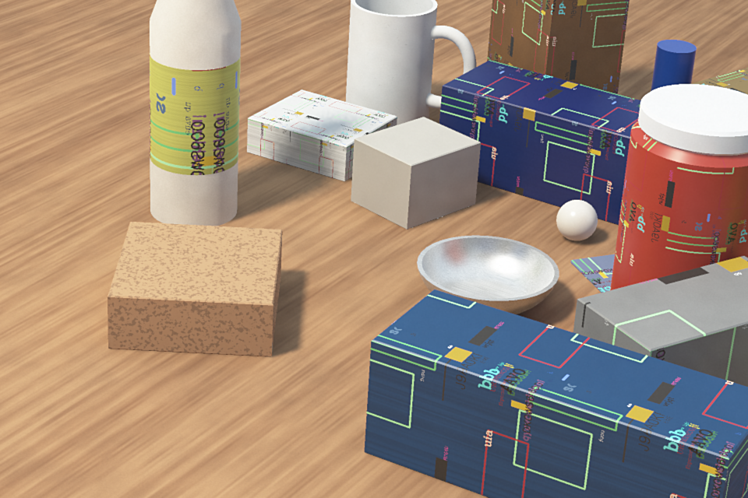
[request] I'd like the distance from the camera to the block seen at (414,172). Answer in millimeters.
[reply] 1183 millimetres.
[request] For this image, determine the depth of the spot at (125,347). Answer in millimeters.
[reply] 1032 millimetres.
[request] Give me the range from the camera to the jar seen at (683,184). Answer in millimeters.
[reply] 1008 millimetres.
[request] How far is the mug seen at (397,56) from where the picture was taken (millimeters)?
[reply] 1317 millimetres.
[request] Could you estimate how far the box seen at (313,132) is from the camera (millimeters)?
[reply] 1271 millimetres.
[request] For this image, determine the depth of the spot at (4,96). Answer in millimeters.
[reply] 1376 millimetres.
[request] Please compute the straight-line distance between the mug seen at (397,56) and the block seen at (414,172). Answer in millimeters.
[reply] 164 millimetres.
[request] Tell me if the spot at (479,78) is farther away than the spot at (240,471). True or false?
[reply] True.
